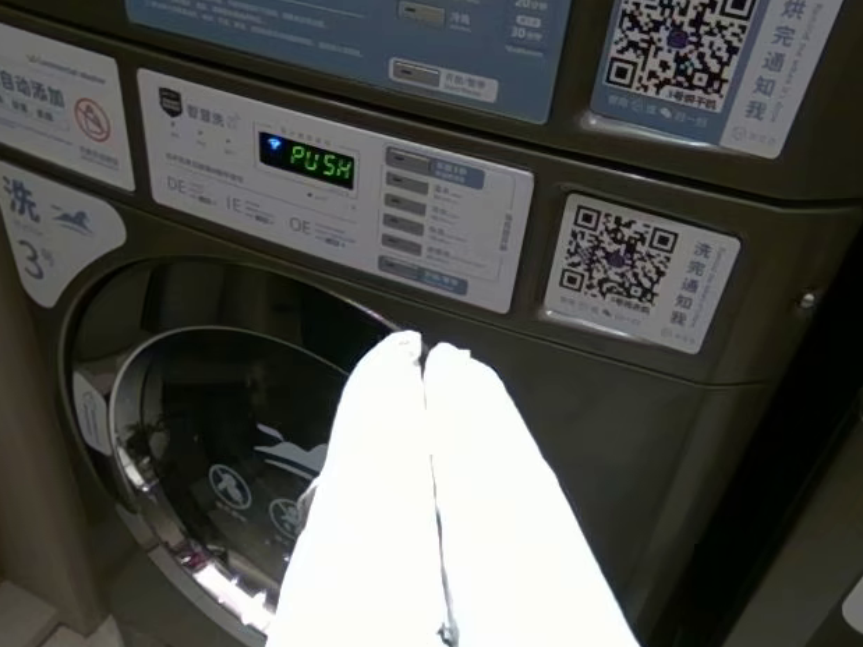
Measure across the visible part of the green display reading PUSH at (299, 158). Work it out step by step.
True size ≈ 6.8 cm
Endpoints: (260, 147), (354, 174)
Apparent size = √((354 − 260)² + (174 − 147)²) = 98 px
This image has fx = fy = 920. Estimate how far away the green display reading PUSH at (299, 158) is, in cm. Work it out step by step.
Depth = focal length × true size / apparent size = 920 × 6.8 / 98 = 63.8 cm
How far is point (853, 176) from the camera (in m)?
0.470
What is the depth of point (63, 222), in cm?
78.1
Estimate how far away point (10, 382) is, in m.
1.047
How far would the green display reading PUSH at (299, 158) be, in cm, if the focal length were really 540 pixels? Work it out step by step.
Depth = focal length × true size / apparent size = 540 × 6.8 / 98 = 37.5 cm
